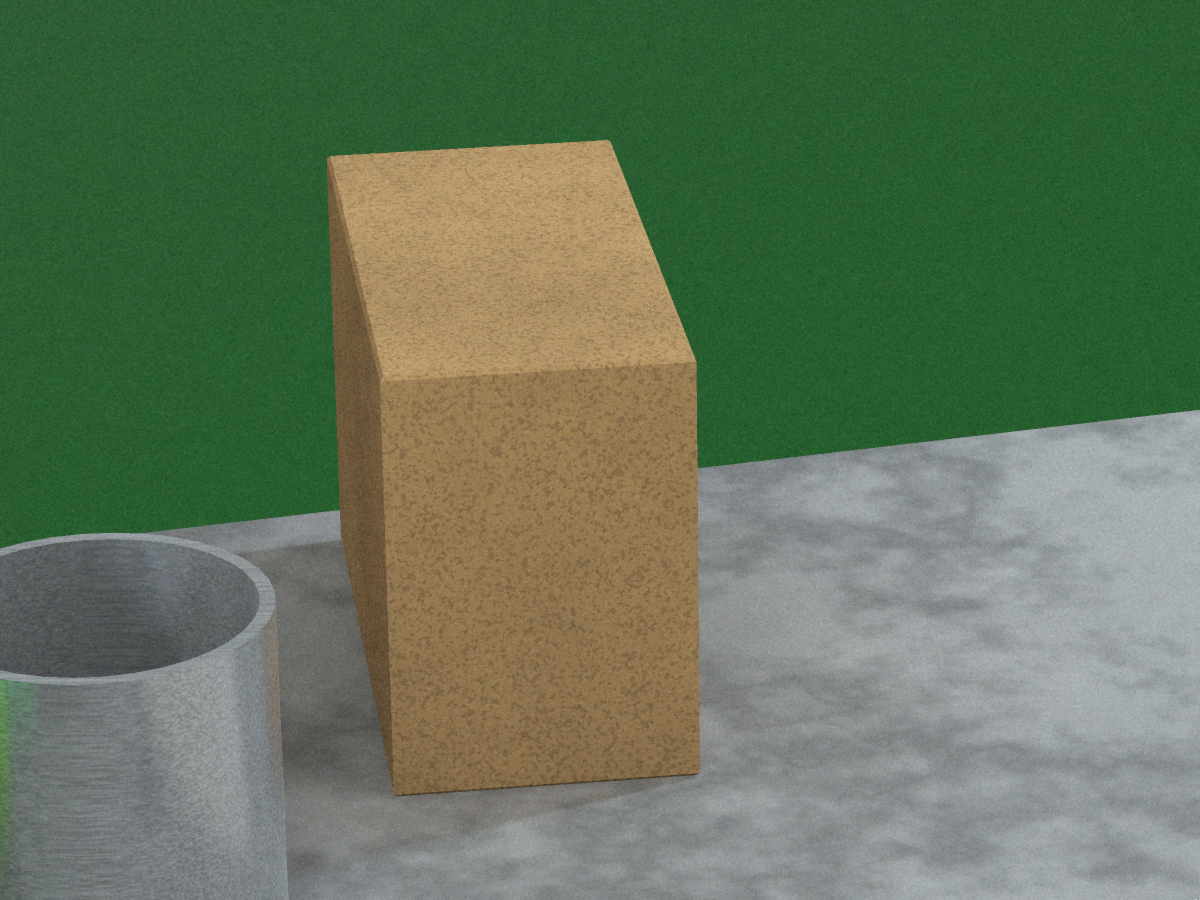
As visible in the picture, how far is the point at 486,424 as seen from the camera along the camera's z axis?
104.5 cm

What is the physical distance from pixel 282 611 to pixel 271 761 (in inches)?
6.95

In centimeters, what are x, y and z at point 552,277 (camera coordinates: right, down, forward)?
(-1.0, -3.6, 108.7)

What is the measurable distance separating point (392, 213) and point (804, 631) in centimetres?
12.9

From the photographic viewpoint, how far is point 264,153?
3385 mm

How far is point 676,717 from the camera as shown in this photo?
1075mm

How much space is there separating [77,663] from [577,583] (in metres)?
0.11

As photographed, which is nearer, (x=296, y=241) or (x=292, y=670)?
(x=292, y=670)

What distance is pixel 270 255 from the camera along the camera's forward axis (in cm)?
321.3

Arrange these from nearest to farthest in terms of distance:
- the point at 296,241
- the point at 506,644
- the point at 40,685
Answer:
1. the point at 40,685
2. the point at 506,644
3. the point at 296,241

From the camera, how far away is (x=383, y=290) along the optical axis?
1.08m

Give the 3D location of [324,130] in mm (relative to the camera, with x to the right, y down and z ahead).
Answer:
(-180, -209, 3425)

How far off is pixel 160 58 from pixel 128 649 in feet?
8.44

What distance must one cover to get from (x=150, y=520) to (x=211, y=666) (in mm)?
1889

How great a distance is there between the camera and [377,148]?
3391 mm

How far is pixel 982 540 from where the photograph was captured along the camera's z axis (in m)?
1.19

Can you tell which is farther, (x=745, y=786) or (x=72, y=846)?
(x=745, y=786)

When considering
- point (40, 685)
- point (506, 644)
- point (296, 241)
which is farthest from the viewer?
point (296, 241)

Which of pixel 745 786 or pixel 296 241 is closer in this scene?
pixel 745 786

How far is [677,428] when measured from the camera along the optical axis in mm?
1050

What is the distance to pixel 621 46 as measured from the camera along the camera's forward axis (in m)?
3.58

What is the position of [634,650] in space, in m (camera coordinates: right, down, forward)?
(0.007, 0.041, 1.068)

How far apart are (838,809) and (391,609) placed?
0.10 meters
